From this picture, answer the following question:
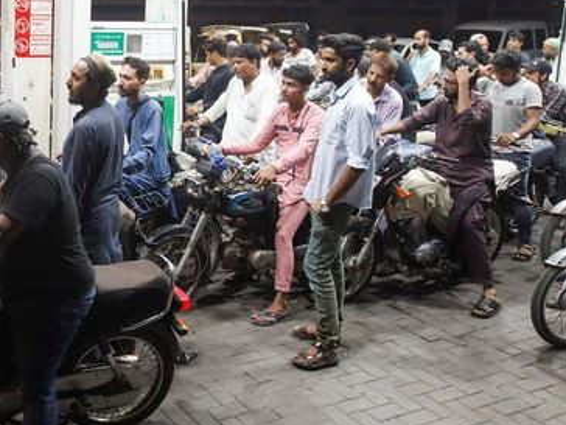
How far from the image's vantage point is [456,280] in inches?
279

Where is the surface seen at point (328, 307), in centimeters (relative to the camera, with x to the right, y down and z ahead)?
(25, 59, 511)

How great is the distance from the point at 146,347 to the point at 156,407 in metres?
0.36

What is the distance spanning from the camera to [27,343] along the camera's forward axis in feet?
10.7

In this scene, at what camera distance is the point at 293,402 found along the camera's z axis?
15.5 feet

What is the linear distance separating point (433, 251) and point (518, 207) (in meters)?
1.59

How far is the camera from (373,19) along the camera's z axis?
34234 millimetres

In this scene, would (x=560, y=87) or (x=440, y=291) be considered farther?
(x=560, y=87)

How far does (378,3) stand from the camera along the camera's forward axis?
3413cm

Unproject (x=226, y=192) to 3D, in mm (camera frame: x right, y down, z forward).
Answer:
(-444, -159, 5777)

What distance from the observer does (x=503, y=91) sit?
7925 millimetres

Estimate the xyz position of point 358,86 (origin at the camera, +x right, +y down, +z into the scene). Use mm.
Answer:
(459, -814, 4924)

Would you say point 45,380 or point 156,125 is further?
point 156,125

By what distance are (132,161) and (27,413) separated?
2.34 meters

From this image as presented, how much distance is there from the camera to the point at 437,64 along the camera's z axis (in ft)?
37.0

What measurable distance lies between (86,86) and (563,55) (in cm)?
982

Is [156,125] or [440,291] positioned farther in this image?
[440,291]

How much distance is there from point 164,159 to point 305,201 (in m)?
1.06

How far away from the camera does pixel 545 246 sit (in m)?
7.14

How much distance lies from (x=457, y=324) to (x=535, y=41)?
13.9m

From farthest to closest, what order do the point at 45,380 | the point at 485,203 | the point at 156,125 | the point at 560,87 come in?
the point at 560,87 > the point at 485,203 > the point at 156,125 > the point at 45,380

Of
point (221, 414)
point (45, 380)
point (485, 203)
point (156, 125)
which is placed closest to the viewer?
point (45, 380)

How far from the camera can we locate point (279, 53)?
26.2ft
